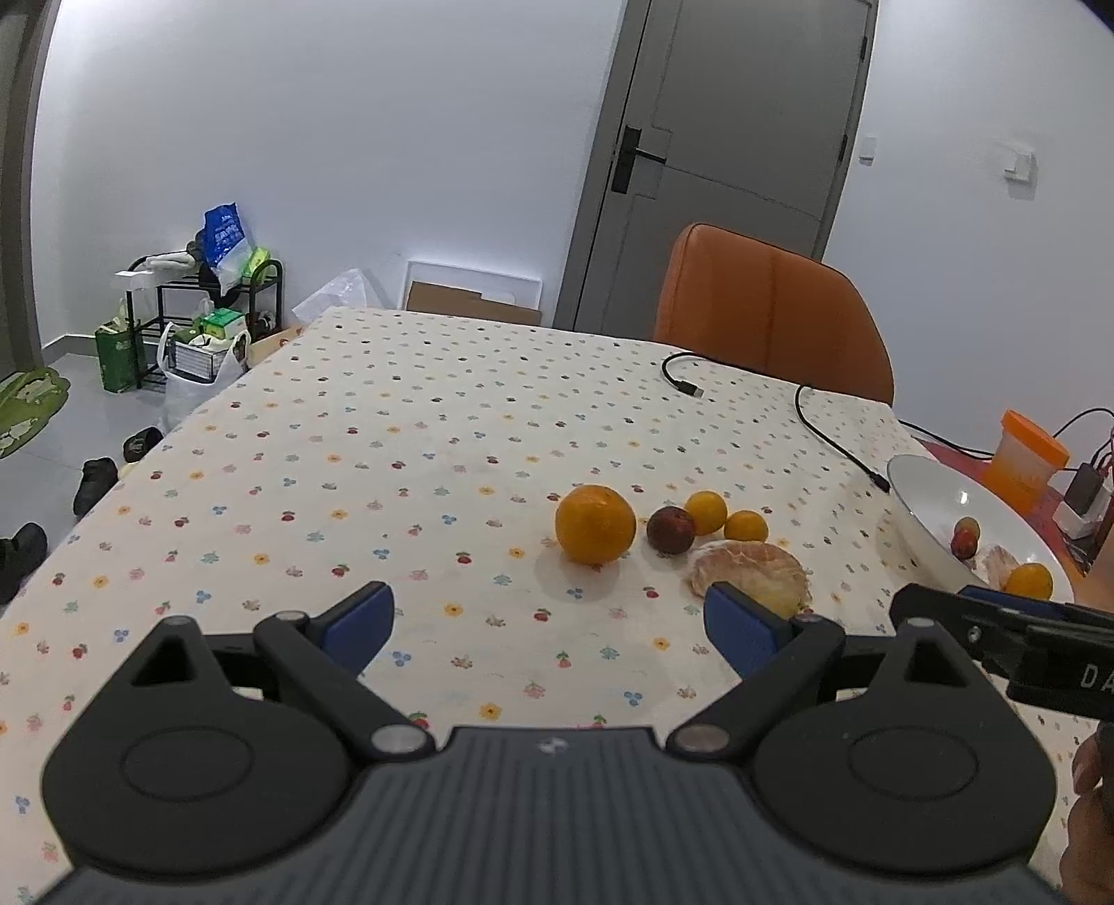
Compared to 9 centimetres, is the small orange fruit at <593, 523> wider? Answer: No
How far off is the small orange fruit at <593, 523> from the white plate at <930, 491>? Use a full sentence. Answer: Measured in 3D, the distance from the white plate at <930, 491> to the small orange fruit at <593, 523> is 335 millimetres.
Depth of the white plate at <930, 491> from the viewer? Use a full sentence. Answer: The distance from the camera to the white plate at <930, 491> is 362 millimetres.
